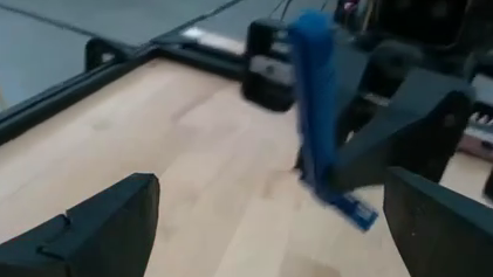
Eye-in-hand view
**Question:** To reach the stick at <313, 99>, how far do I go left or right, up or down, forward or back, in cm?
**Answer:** right by 1.5, up by 1.8 and forward by 1.9

